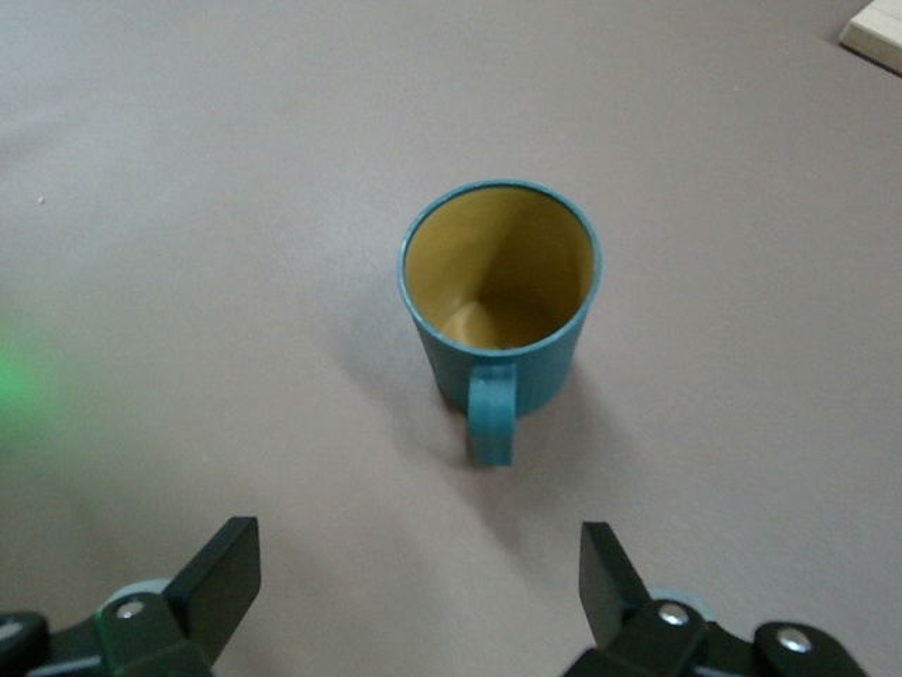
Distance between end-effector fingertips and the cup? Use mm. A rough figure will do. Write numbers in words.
One hundred sixty-one millimetres
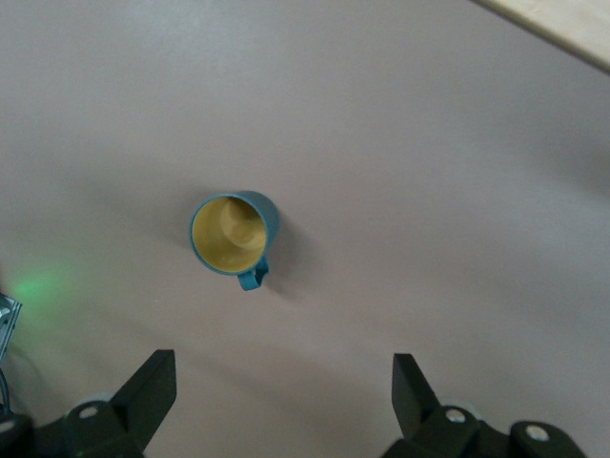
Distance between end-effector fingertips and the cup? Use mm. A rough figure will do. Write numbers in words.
Three hundred seventeen millimetres
